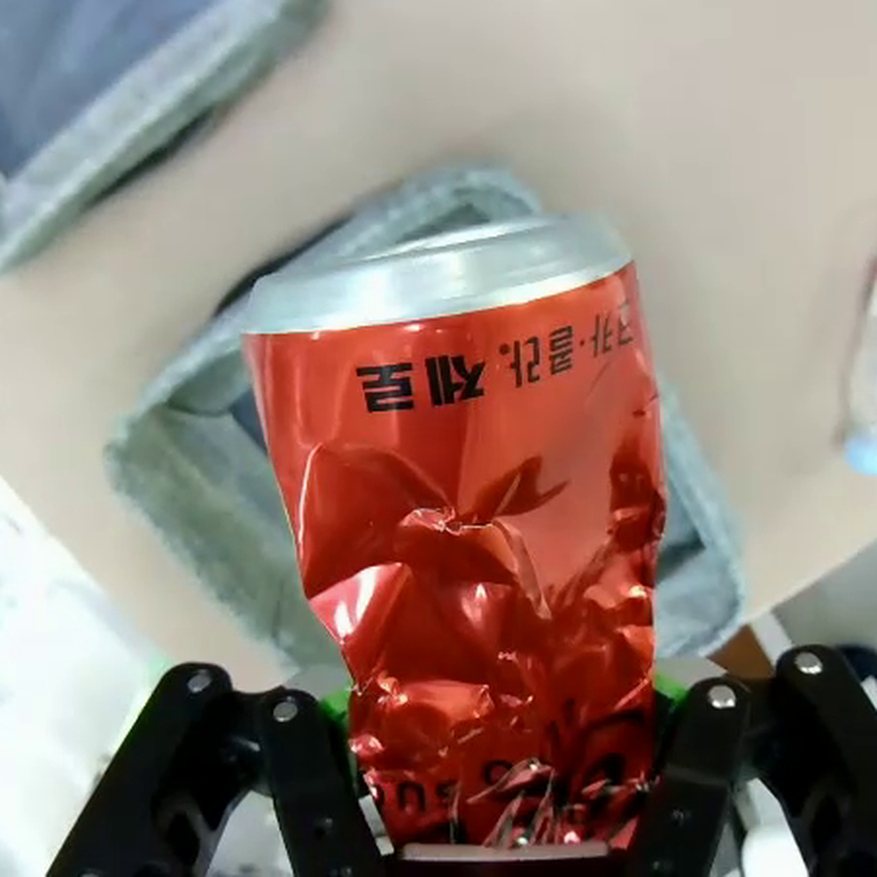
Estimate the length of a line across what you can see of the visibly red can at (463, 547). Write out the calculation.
Actual span ~ 5.2 cm
Edge pixels: (303, 577), (664, 510)
Apparent span = sqrt((664 - 303)**2 + (577 - 510)**2) = 367 px
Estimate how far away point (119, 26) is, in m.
0.279
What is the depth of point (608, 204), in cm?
33.5
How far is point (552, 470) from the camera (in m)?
0.089
